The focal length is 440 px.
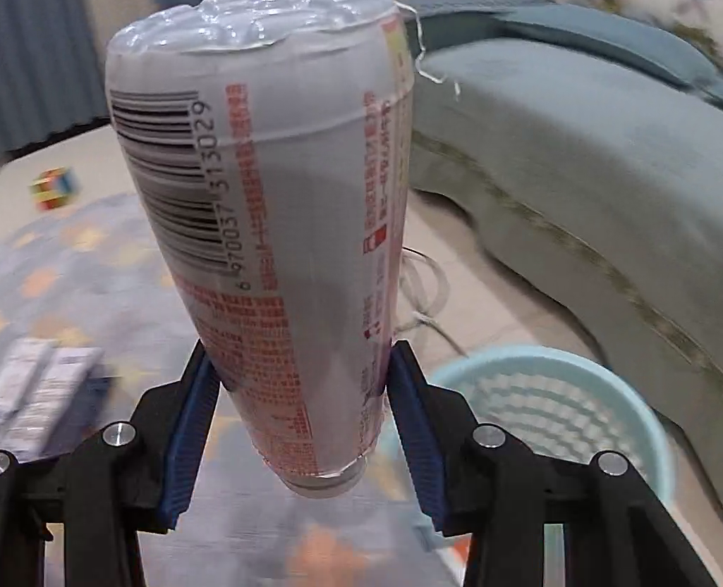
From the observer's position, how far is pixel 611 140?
571 mm

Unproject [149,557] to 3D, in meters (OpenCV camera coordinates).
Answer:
(-0.126, 0.173, 0.216)

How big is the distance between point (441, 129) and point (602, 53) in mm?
464

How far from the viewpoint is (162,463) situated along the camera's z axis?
0.229 ft

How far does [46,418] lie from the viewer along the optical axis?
9.66 inches

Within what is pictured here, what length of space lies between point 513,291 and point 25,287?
906 millimetres

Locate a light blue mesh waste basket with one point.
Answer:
(555, 410)

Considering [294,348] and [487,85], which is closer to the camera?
[294,348]

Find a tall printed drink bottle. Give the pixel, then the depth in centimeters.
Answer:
[271,240], 5.9 centimeters

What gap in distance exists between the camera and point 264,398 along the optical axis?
91 mm

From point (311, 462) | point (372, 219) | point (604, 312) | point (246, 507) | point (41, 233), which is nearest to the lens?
point (372, 219)

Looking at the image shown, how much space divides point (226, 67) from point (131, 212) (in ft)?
1.908

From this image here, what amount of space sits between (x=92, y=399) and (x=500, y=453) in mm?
330

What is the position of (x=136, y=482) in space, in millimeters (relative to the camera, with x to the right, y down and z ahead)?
(-39, 35, 65)

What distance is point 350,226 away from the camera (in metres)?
0.063

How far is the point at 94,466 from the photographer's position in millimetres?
62

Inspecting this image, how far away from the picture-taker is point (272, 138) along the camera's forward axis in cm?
4.8

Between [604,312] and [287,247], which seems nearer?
[287,247]

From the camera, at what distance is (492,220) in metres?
0.921
